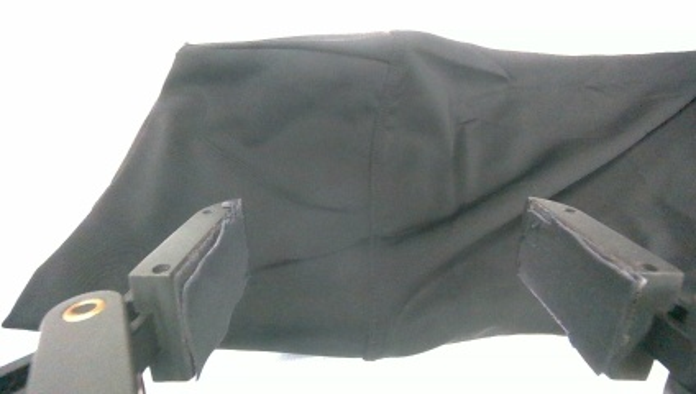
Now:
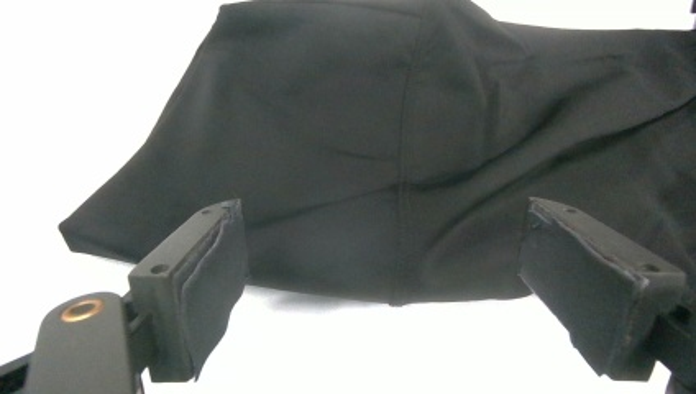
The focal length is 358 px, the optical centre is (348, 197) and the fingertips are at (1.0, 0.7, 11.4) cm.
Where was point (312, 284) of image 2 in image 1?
[285, 342]
